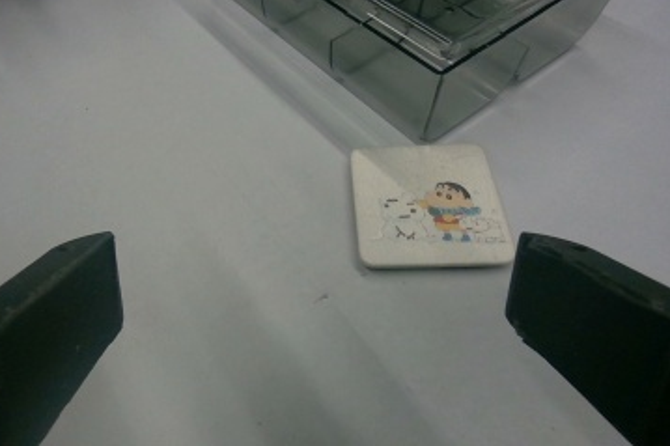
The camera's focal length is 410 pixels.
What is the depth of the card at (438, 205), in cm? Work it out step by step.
Actual span ≈ 5.8 cm
Opposite edges: (355, 210), (500, 203)
Span in pixels = sqrt((500 - 355)^2 + (210 - 203)^2) = 145 px
Distance = focal length * actual span / span in pixels = 410 * 5.8 / 145 = 16.4 cm
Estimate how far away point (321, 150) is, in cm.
19.0
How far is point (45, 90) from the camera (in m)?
0.231
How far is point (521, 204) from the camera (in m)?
0.166
